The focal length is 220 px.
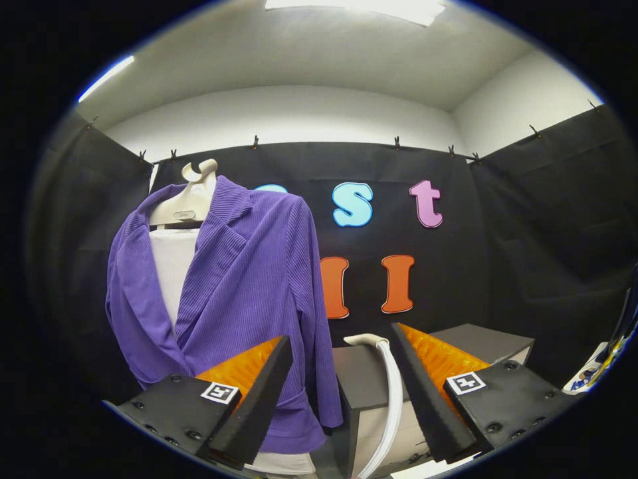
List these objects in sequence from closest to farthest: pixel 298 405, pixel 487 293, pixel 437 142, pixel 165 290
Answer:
pixel 298 405 < pixel 165 290 < pixel 487 293 < pixel 437 142

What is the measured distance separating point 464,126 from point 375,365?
100.88 inches

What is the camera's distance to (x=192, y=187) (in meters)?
0.357

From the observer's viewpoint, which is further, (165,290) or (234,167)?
(234,167)

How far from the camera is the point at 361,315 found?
915mm

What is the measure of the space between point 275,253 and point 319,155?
98.3 cm

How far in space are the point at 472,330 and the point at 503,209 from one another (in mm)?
877

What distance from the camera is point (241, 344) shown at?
0.835ft

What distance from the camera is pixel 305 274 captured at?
0.308m

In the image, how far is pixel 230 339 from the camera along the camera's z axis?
256mm

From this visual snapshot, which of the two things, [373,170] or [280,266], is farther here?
[373,170]

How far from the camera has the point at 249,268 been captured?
0.293 meters

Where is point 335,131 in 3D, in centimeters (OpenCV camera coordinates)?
(10.5, -96.6, 150.1)

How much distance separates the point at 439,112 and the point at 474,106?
446mm

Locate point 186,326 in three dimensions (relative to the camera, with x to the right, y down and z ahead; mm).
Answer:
(-197, 140, 248)

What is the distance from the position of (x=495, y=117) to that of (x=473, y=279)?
1788 mm

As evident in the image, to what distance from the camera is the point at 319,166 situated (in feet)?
3.581

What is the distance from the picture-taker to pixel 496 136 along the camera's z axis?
1.255 meters

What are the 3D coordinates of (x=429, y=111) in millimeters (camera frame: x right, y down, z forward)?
(1140, -1623, 1739)

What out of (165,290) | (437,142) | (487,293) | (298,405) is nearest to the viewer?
(298,405)

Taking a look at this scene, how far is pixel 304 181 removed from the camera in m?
1.064

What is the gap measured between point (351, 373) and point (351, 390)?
77 mm

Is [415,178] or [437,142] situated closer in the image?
[415,178]
